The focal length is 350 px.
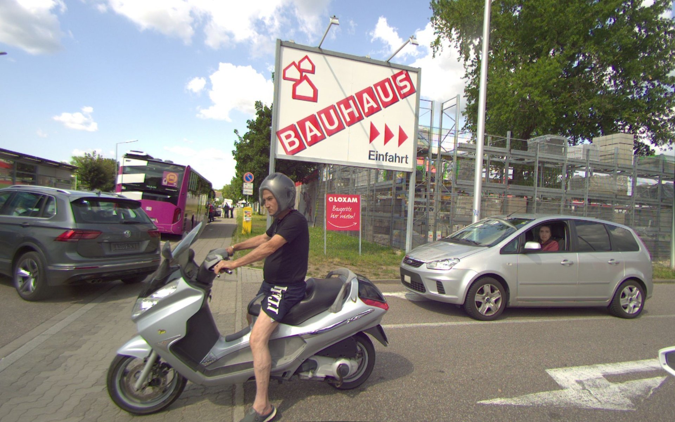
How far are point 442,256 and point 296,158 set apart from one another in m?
5.19

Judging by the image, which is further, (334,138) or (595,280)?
(334,138)

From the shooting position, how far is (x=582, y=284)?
5470 mm

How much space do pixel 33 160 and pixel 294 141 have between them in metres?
40.6

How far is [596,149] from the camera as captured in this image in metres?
15.3

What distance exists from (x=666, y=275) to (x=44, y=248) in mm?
15129

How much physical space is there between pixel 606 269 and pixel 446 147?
21.8 feet

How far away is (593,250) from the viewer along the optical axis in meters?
5.48

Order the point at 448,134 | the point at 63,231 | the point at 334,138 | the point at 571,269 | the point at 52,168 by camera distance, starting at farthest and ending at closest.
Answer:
1. the point at 52,168
2. the point at 448,134
3. the point at 334,138
4. the point at 571,269
5. the point at 63,231

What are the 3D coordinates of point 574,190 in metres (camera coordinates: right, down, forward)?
(9.19, -0.86, 13.59)

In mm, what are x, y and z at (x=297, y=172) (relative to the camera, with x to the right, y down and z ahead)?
(-2877, -2736, 23724)

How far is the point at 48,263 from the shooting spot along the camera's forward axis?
194 inches

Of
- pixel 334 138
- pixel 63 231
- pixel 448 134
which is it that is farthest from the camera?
pixel 448 134

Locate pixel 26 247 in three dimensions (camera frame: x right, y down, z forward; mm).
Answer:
(-4735, 487, 5224)

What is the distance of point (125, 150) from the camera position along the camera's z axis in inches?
535

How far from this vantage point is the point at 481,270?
502 cm

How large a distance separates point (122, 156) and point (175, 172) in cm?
191

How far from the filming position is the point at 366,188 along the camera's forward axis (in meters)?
14.8

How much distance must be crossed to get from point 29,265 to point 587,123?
2736 cm

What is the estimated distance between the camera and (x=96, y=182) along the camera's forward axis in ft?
139

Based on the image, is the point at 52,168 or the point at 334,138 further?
the point at 52,168

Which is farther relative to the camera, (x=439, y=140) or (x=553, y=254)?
(x=439, y=140)

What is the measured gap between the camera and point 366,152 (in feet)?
31.9
